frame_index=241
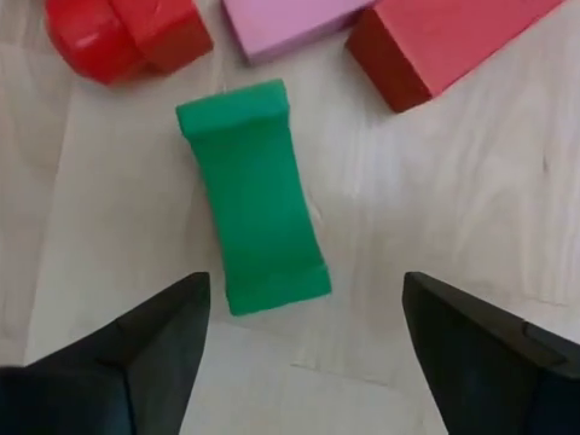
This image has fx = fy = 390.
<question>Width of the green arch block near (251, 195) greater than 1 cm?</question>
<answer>Yes</answer>
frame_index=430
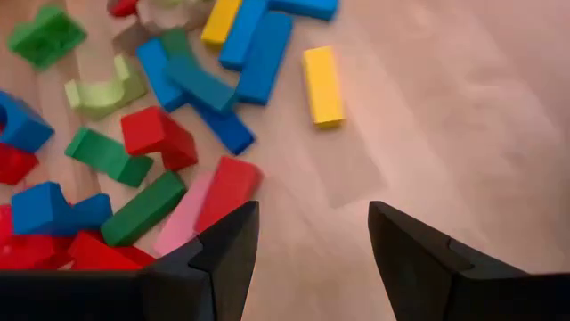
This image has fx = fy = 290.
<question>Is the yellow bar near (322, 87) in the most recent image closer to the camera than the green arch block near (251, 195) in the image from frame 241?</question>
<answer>No</answer>
